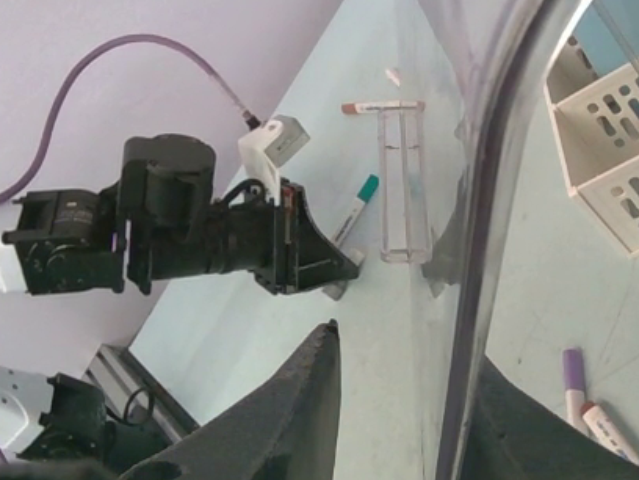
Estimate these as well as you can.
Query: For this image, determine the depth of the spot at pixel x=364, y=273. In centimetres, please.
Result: 67.7
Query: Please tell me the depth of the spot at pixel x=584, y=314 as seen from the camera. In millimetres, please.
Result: 466
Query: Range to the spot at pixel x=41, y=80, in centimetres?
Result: 93.3
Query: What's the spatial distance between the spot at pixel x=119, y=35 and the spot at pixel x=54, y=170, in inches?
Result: 8.1
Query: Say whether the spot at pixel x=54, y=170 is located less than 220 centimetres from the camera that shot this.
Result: Yes
